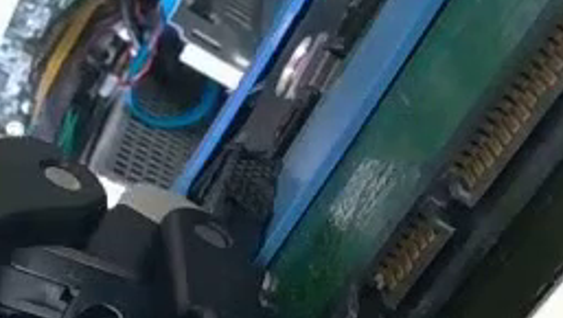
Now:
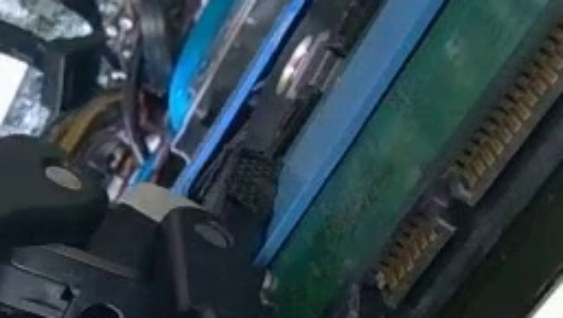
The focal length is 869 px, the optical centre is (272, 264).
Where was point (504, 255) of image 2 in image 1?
on the gripper
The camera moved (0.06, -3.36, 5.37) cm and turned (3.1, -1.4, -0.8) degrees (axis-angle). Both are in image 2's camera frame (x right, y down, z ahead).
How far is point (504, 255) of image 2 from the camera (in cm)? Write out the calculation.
In image 1: it moves with the camera, so can't triangulate
Estimated depth ≈ 9.7 cm
